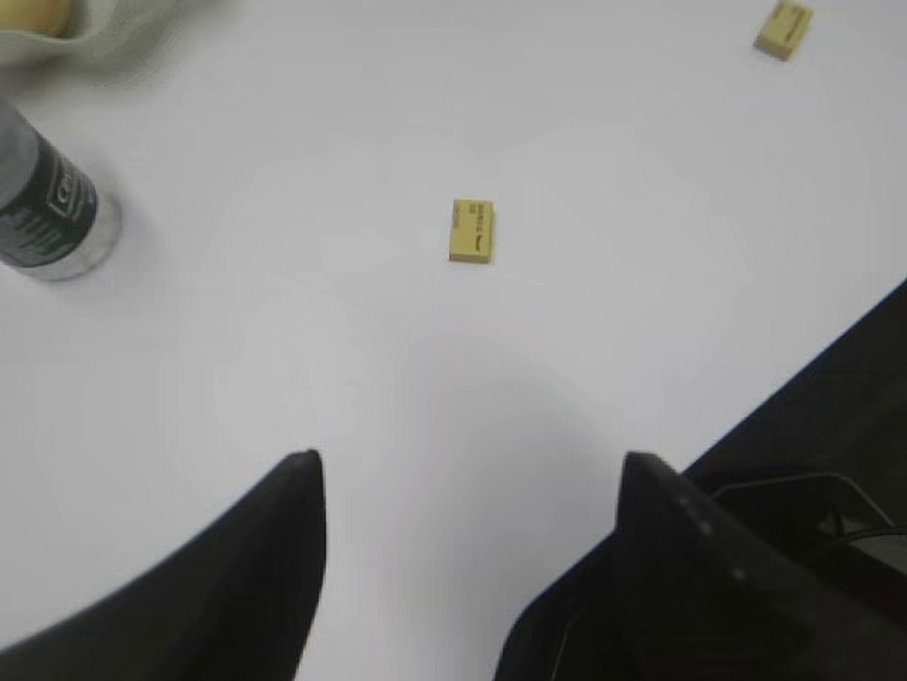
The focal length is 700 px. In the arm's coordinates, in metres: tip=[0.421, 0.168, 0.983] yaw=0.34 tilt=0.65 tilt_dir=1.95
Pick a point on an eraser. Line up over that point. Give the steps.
Eraser: at (474, 216)
Where the gripper would land: (472, 511)
Error right in the image ~ 0.001 m
Error up in the image ~ 0.148 m
Image right, in the arm's axes = (cos(yaw), sin(yaw)) = (cos(0.34), sin(0.34)) = (0.943, 0.333)
Image up, in the arm's axes = (-sin(yaw), cos(yaw)) = (-0.333, 0.943)
Move = error right * image right + error up * image up = 0.001 * (0.943, 0.333) + 0.148 * (-0.333, 0.943) = (-0.048, 0.140) m
Goal = tip + move = (0.421, 0.168) + (-0.048, 0.140) = (0.373, 0.308) m
Length of the move = sqrt((-0.048)**2 + 0.140**2) = 0.148 m
Lined up to begin with (within 0.02 m)? 0.148 >= 0.02, so no
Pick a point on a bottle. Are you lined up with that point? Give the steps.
Bottle: at (58, 223)
Where the gripper would land: (472, 511)
Error right in the image ~ -0.193 m
Error up in the image ~ 0.129 m
Image right, in the arm's axes = (cos(yaw), sin(yaw)) = (cos(0.34), sin(0.34)) = (0.943, 0.333)
Image up, in the arm's axes = (-sin(yaw), cos(yaw)) = (-0.333, 0.943)
Move = error right * image right + error up * image up = -0.193 * (0.943, 0.333) + 0.129 * (-0.333, 0.943) = (-0.225, 0.057) m
Goal = tip + move = (0.421, 0.168) + (-0.225, 0.057) = (0.196, 0.225) m
Length of the move = sqrt((-0.225)**2 + 0.057**2) = 0.232 m
Lined up (within 0.02 m)? 0.232 >= 0.02, so no
